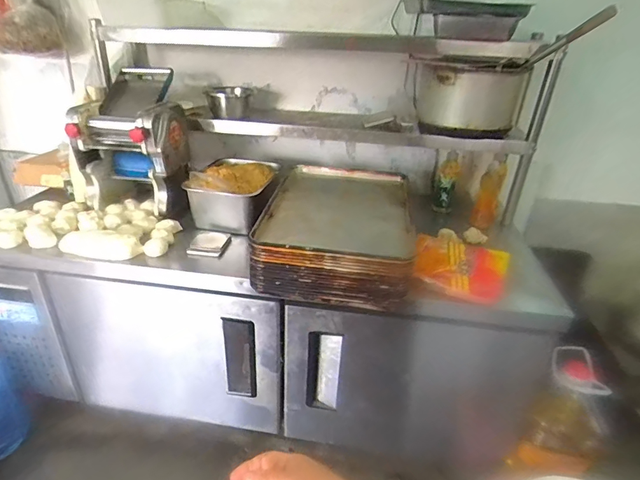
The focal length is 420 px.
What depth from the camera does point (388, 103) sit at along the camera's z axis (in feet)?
5.39

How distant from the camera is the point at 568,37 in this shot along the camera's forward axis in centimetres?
122.0

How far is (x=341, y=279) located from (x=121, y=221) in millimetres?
816

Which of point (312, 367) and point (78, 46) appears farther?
point (78, 46)

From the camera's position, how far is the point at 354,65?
163.9 cm

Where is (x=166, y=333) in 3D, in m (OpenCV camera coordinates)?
(-0.501, 0.306, 1.339)

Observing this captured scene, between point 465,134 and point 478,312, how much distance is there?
23.30 inches

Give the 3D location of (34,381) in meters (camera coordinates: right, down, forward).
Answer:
(-1.051, 0.517, 1.481)

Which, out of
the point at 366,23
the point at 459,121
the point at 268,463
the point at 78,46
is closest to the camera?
the point at 268,463

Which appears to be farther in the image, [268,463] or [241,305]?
[241,305]

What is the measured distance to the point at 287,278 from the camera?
41.17 inches

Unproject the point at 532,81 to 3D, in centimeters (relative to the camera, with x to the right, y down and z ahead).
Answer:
(64.4, -48.2, 134.9)

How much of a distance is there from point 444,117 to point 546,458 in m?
1.30

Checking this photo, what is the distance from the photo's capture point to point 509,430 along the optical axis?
62.70 inches

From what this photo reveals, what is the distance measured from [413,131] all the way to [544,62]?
40.9 cm

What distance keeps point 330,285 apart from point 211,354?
0.53 m

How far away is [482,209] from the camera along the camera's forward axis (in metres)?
1.44

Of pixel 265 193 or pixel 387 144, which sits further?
pixel 387 144

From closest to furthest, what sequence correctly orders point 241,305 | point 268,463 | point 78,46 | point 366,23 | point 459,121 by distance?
1. point 268,463
2. point 241,305
3. point 459,121
4. point 366,23
5. point 78,46

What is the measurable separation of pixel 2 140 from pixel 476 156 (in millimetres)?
2120

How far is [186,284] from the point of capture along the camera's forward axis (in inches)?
47.62

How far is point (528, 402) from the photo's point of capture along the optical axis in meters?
1.56

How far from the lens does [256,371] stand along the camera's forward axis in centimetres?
132.8
